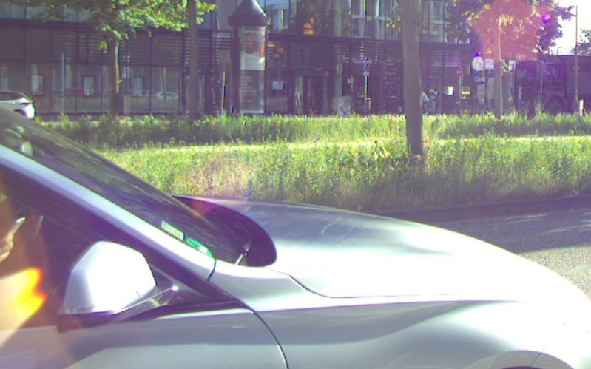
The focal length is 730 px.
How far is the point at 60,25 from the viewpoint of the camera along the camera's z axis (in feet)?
138

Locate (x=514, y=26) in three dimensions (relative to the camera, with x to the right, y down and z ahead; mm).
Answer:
(10844, -7500, 34574)

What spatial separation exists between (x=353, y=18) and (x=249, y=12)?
26.3 metres

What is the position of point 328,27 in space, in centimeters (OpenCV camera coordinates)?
(214, -999, 4787)

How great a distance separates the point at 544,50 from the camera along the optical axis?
126 feet

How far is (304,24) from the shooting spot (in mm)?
50651

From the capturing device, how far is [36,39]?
4167 cm

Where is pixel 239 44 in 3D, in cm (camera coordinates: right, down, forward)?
(-221, -540, 2943)

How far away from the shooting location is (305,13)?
52.9 metres

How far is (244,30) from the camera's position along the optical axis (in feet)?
96.2

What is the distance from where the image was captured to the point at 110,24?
2962 cm

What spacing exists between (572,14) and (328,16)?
1611 cm

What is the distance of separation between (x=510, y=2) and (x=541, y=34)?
16.3 meters

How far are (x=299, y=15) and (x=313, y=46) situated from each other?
11024mm

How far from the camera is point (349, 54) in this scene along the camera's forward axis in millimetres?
48457

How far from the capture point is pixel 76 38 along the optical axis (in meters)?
42.4
